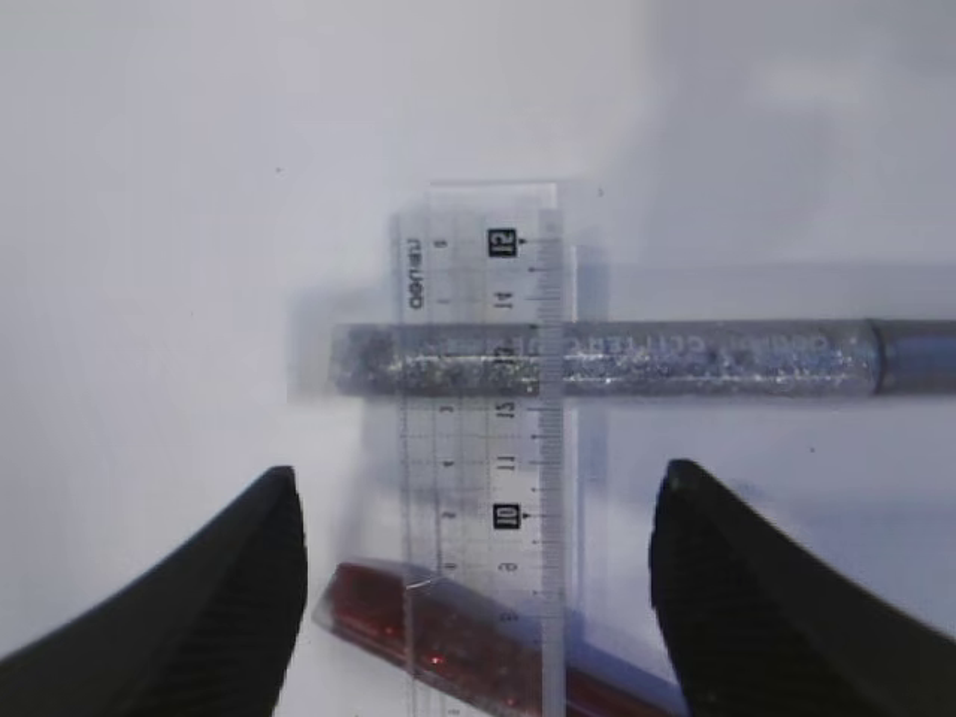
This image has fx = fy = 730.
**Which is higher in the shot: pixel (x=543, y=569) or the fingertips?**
The fingertips.

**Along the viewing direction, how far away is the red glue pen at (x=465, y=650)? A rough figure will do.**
145mm.

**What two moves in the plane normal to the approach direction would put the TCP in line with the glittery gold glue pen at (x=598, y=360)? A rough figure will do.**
23mm to the right / 14mm up.

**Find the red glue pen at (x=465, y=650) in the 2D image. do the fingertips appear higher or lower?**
Higher.

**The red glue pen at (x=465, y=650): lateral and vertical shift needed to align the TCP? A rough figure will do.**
2mm to the left / 44mm down.

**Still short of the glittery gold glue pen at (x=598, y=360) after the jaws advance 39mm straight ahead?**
No.

